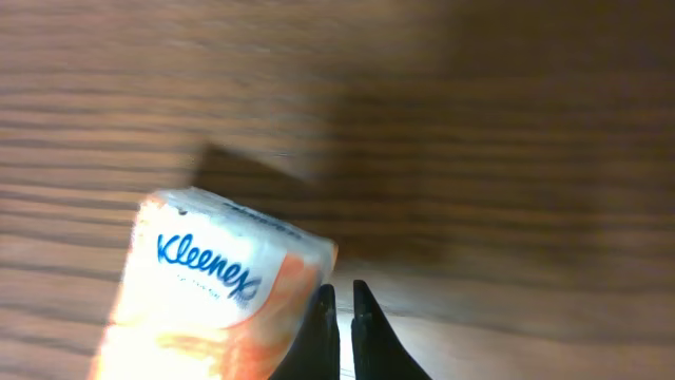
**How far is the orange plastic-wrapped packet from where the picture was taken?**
8 centimetres.

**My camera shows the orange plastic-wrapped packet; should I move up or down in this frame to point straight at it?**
Up.

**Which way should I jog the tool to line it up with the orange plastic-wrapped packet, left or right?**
Left.

